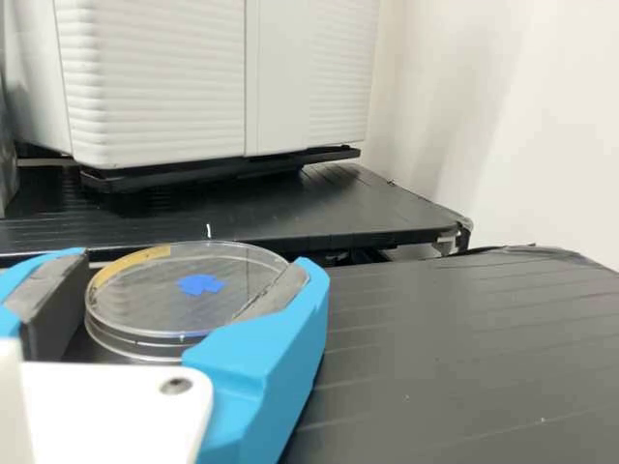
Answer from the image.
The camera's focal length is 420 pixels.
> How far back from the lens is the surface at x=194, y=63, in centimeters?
31.9 centimeters
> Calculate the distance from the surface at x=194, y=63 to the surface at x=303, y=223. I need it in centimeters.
14.5 centimeters
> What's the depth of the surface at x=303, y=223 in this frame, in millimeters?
322 millimeters
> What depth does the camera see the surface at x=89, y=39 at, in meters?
0.270 meters
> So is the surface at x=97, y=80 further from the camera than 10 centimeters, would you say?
yep
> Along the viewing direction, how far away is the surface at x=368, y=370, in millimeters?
148 millimeters
